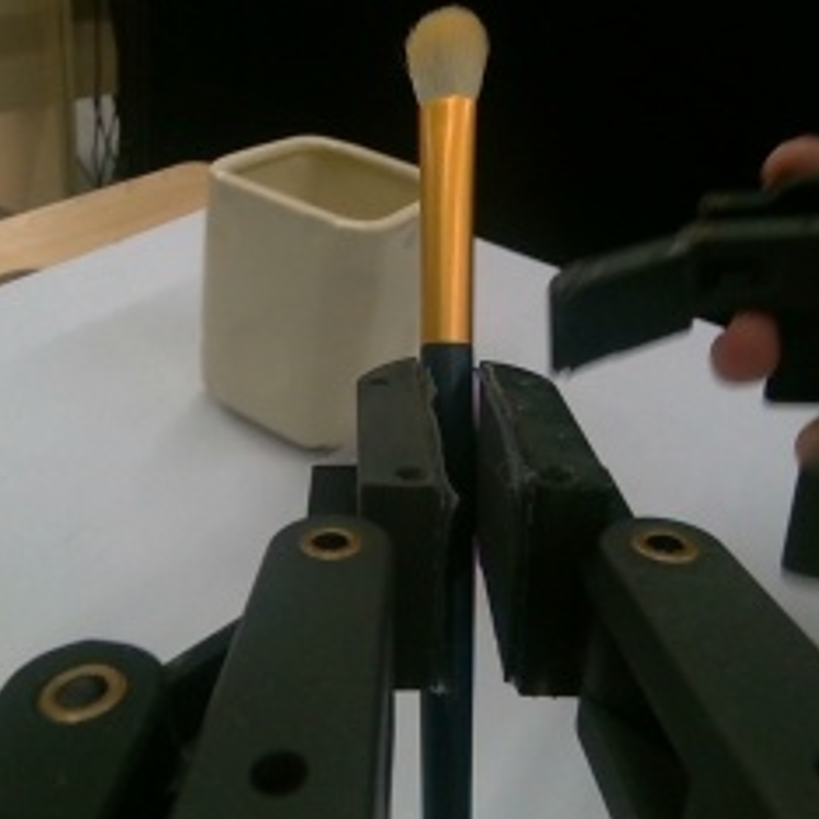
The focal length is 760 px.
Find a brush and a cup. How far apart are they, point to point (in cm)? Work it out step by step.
Brush: at (442, 43), depth: about 10.9 cm
Cup: at (309, 313), depth: about 29.0 cm
Gap across the image: about 3.7 cm
Depth gap = 29.0 - 10.9 = 18.1 cm
Straight-line distance = sqrt(gap across the image^2 + depth gap^2) = sqrt(3.7^2 + 18.1^2) = 18.5 cm
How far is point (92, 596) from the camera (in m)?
0.256
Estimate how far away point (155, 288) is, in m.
0.422
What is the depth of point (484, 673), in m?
0.257
